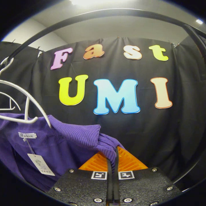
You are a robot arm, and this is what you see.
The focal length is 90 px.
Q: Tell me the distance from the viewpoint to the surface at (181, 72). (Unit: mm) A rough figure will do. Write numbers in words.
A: five hundred fifty-nine millimetres
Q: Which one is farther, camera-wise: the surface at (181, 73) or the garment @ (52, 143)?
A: the surface at (181, 73)
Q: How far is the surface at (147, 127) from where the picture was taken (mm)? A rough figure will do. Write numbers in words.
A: six hundred fourteen millimetres
